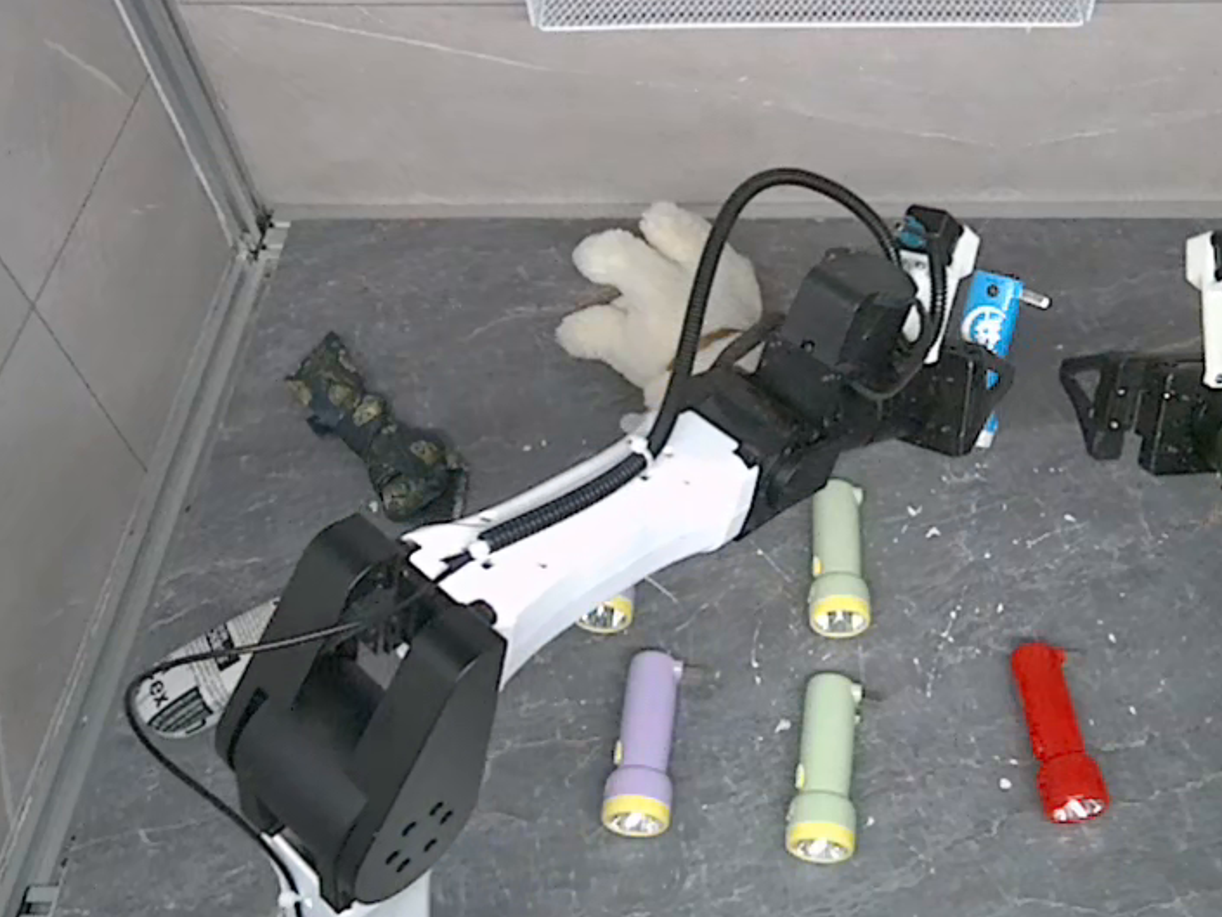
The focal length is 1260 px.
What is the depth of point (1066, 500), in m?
1.031
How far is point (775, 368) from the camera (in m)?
0.695
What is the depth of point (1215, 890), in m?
0.839
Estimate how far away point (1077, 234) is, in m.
1.223
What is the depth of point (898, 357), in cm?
77.0
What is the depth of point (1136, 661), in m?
0.942
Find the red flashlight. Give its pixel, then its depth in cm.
(1072, 779), 85.0 cm
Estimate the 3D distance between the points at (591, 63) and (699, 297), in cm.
54.7
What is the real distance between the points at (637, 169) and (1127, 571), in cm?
59.7
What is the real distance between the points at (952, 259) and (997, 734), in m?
0.360
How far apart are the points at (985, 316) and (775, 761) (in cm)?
34.8
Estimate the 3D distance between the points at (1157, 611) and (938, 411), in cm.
31.7
